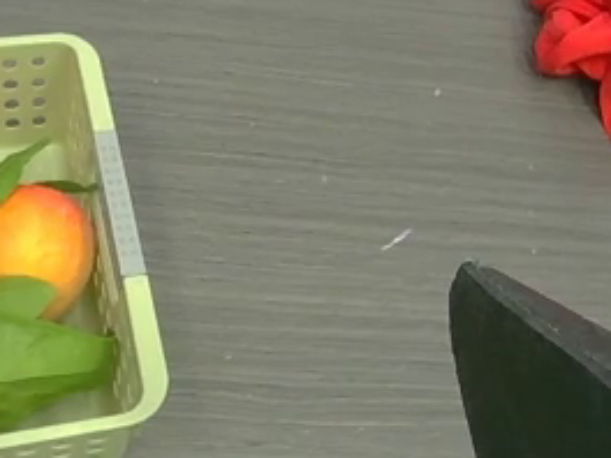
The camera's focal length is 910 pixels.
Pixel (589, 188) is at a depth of 589 millimetres.
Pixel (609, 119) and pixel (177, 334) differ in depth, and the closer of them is pixel (177, 334).
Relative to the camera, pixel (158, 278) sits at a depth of 483 millimetres.
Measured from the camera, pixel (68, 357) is 382 millimetres away.
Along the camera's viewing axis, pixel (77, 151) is 469 millimetres out.
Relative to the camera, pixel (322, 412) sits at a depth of 467 millimetres.
